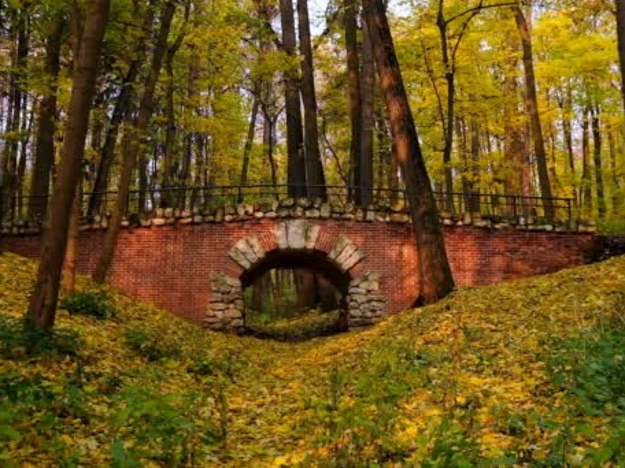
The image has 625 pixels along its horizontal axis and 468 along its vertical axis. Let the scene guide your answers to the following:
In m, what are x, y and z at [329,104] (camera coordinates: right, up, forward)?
(0.69, 5.24, 24.54)

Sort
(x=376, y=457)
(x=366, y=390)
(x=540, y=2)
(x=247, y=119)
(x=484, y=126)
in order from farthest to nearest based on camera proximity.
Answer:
(x=247, y=119)
(x=484, y=126)
(x=540, y=2)
(x=366, y=390)
(x=376, y=457)

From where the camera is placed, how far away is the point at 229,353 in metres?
10.4

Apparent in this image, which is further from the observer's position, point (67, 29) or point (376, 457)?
point (67, 29)

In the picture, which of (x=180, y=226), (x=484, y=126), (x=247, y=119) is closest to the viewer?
(x=180, y=226)

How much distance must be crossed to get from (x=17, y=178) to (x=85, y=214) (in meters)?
8.78

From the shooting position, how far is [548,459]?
351 centimetres

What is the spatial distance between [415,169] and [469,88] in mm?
9748

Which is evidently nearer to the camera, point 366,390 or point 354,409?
point 354,409

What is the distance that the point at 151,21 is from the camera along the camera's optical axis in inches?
573

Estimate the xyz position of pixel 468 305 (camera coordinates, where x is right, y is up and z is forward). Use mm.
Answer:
(2542, -1177, 9958)

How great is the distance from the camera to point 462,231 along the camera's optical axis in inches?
585

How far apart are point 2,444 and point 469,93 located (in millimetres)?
19277

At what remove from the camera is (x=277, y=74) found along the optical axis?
80.6 feet

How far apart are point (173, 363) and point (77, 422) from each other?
3.28 m

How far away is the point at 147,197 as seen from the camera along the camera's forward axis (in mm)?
29736

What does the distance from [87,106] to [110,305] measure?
500cm

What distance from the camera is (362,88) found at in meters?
17.8

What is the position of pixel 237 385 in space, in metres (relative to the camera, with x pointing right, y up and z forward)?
(-0.95, -1.92, 7.66)

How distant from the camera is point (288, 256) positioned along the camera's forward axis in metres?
15.4

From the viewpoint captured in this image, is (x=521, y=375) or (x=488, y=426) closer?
(x=488, y=426)

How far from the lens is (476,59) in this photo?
65.4 feet

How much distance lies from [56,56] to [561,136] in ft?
73.5
